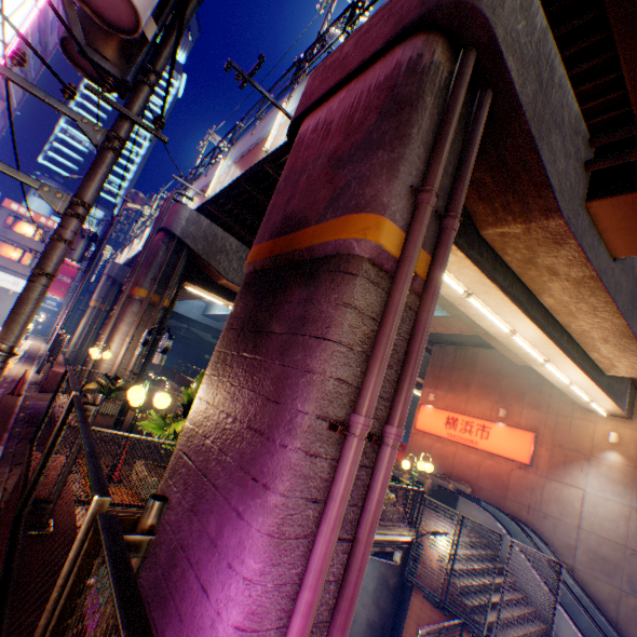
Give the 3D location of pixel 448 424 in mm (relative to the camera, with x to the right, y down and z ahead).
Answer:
(7620, 6229, 20049)

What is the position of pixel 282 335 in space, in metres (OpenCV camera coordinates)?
(-0.45, 0.21, 4.27)

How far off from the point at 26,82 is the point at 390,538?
1200 centimetres

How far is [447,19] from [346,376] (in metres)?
4.63

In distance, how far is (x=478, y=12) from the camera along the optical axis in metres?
4.18

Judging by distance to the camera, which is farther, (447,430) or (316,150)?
(447,430)

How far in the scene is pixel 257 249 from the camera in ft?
19.3

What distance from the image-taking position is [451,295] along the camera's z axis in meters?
8.43

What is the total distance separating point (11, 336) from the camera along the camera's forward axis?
367cm

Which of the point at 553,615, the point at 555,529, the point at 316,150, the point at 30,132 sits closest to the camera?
the point at 316,150

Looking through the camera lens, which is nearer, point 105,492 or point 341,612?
point 105,492

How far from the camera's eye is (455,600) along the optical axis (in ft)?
30.7

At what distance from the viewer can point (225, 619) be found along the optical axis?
10.3 feet

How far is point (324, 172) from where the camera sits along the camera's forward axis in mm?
5085

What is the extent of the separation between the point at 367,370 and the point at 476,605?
928 centimetres

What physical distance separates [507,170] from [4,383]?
16.6 meters

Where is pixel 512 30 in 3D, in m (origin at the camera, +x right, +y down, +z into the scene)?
(2.52, -3.74, 4.53)

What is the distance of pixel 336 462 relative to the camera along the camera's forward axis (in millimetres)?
3668

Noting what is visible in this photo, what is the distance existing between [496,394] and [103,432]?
62.1ft

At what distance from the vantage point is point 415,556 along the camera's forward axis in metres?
10.5

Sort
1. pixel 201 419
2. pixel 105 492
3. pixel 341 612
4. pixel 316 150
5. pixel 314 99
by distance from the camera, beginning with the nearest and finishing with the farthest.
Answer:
pixel 105 492, pixel 341 612, pixel 201 419, pixel 316 150, pixel 314 99

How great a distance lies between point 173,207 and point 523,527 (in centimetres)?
2026

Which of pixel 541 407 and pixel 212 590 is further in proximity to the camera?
pixel 541 407
